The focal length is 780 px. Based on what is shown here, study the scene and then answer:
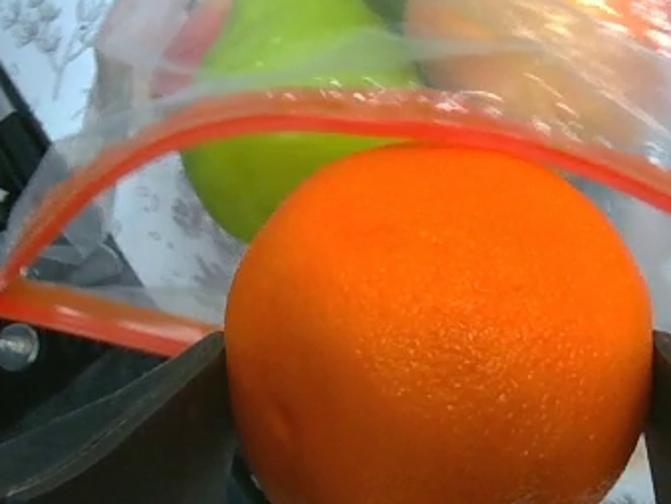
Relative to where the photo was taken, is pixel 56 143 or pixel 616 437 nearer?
pixel 616 437

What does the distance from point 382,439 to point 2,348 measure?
0.283 metres

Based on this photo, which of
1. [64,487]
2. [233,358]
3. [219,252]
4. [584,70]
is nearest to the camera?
[64,487]

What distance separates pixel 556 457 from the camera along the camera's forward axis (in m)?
0.107

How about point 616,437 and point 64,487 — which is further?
point 616,437

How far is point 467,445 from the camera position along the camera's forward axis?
105 millimetres

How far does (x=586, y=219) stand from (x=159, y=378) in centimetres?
7.0

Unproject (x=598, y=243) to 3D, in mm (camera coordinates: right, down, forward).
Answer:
(41, -1, 117)

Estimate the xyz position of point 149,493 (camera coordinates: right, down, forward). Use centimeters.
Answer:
(-2.3, 3.1, 10.4)

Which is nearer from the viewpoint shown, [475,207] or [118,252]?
[475,207]

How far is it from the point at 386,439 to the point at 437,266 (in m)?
0.025

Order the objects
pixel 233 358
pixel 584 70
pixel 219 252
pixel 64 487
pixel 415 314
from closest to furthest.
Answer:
pixel 64 487
pixel 415 314
pixel 233 358
pixel 584 70
pixel 219 252

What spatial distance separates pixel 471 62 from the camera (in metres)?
0.172

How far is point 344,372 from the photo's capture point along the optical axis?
0.109m

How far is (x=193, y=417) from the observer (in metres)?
0.121

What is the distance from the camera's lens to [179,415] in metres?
0.115

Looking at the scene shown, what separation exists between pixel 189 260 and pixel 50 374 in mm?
74

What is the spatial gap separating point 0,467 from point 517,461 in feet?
0.208

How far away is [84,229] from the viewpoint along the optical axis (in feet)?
1.161

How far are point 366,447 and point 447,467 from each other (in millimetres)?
12

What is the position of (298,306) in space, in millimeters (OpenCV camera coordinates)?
(-5, 8, 114)

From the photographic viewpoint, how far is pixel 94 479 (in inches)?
3.53

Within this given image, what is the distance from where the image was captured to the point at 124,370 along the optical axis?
33.9 centimetres
